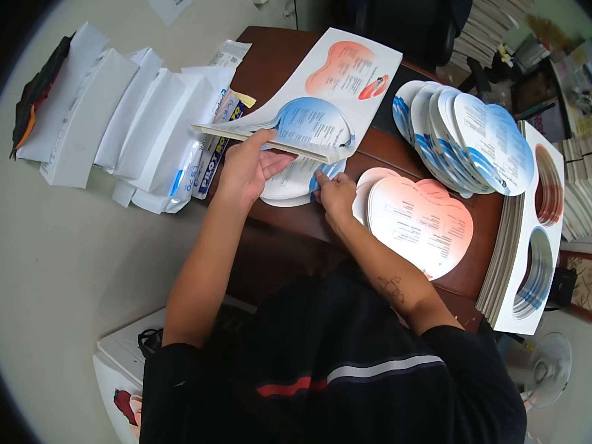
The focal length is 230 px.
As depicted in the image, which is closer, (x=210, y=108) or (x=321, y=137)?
(x=210, y=108)

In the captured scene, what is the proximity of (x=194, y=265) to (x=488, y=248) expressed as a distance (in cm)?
77.8

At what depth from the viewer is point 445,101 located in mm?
369

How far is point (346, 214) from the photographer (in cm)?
41.5

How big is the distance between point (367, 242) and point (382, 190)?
0.165m

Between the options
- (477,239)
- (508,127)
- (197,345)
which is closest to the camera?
(197,345)

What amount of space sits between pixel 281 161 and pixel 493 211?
67.4 cm

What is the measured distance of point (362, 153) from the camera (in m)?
0.565

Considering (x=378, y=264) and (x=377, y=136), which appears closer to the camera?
(x=378, y=264)

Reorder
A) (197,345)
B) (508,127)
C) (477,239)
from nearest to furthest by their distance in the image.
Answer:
(197,345), (508,127), (477,239)

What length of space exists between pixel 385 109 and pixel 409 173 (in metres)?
0.202

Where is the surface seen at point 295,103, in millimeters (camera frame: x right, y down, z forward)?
(-9, -324, 558)

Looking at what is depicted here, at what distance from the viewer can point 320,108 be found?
537 mm

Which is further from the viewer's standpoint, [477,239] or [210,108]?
[477,239]

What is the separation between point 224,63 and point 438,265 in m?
0.876

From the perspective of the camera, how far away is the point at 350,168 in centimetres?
55.3

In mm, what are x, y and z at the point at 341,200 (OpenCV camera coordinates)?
(86, -42, 425)

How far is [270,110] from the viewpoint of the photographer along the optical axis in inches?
20.90

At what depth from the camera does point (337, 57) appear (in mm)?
571

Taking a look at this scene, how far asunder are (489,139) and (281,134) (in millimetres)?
505

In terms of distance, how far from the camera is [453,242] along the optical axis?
17.99 inches

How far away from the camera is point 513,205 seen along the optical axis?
458 mm

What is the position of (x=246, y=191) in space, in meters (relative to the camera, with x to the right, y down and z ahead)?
(-0.068, -0.042, 0.305)
